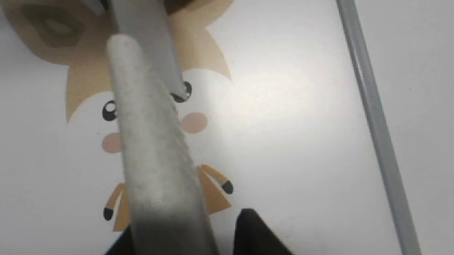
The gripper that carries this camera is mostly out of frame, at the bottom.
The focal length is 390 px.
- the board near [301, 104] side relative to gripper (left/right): Right.
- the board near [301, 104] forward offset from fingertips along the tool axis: 90 mm.
